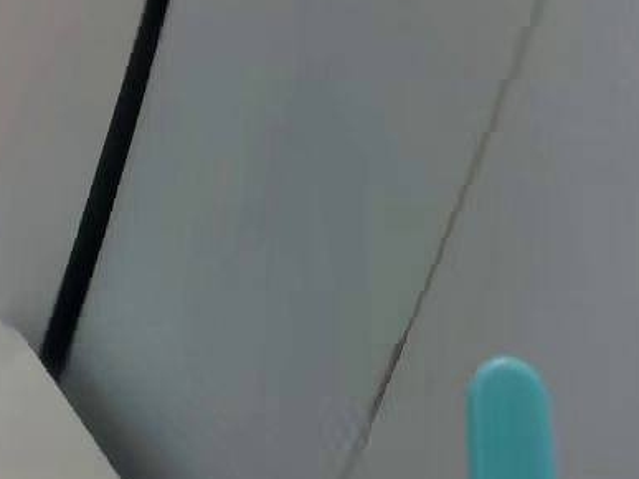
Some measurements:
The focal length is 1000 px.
Q1. what depth is pixel [440, 10] at
A1. The depth at pixel [440, 10] is 528 millimetres.

Q2. At what distance from the camera does pixel [198, 169] appear?
A2. Looking through the camera, pixel [198, 169] is about 720 millimetres away.

Q3. Is the camera more than 2000 millimetres away from pixel [200, 471]? Reply YES or NO.
A3. NO

Q4. Tell which is farther away: pixel [98, 20] or pixel [567, 265].
A4. Of pixel [98, 20] and pixel [567, 265], the one sitting further away is pixel [98, 20].

Q5. Can you tell me whether pixel [385, 128] or pixel [78, 360] is closer to the camera?
A5. In the depth comparison of pixel [385, 128] and pixel [78, 360], the closer one is pixel [385, 128].

